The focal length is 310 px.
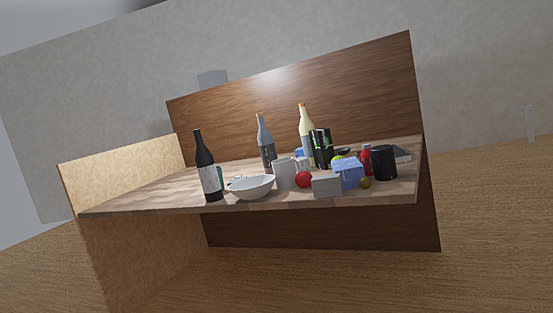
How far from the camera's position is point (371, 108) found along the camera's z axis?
173.7 cm

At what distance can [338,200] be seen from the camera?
99.6 centimetres

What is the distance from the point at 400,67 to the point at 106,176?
1.754m

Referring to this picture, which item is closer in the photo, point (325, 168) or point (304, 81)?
point (325, 168)

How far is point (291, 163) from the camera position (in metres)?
1.210

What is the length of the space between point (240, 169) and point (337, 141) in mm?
593

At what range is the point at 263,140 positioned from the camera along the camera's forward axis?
1472 millimetres

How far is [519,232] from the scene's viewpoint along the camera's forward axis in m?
1.809

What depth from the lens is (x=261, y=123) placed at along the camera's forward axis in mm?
1481

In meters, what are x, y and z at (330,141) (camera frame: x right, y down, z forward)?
(0.233, -0.066, 1.366)

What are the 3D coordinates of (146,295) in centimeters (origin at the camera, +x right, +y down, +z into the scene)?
(-83.1, 88.8, 197.2)

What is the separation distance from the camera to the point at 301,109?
4.908 ft

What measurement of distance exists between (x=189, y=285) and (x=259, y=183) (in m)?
1.132

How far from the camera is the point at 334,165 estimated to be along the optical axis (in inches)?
44.56

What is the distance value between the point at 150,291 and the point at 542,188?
278.1 cm

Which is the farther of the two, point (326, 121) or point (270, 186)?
point (326, 121)

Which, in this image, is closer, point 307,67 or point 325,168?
point 325,168
